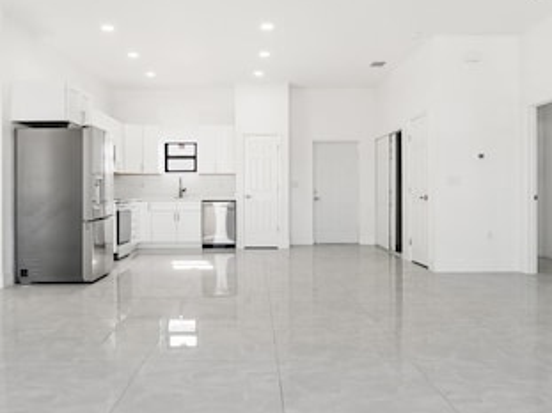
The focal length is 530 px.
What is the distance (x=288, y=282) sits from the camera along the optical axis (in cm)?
596

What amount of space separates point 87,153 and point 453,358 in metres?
4.37

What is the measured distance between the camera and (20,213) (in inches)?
226

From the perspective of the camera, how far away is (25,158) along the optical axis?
18.9ft

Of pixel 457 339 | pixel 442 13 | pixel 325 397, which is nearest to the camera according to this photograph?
pixel 325 397

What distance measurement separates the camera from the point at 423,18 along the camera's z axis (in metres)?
6.11

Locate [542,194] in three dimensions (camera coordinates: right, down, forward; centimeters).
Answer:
(391, -19, 818)

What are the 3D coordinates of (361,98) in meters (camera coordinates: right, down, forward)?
(1.55, -2.02, 10.02)

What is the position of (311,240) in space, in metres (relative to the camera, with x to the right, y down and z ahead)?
(0.63, 0.62, 9.99)

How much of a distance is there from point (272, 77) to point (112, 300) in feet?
17.1

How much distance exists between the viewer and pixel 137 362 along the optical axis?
3.07m

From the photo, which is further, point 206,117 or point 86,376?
point 206,117

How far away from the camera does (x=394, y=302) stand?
4.95m

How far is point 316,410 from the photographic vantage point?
243 cm

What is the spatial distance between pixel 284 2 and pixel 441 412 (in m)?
4.30

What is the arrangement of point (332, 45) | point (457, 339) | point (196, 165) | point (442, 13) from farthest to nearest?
point (196, 165), point (332, 45), point (442, 13), point (457, 339)

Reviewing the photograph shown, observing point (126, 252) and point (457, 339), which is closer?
point (457, 339)

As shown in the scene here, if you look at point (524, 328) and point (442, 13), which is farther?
point (442, 13)

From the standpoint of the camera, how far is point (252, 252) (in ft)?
29.1

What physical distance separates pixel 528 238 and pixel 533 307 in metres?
2.26

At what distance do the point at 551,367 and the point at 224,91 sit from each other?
305 inches

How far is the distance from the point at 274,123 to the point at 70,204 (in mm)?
4496

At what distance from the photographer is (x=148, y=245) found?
30.1 feet
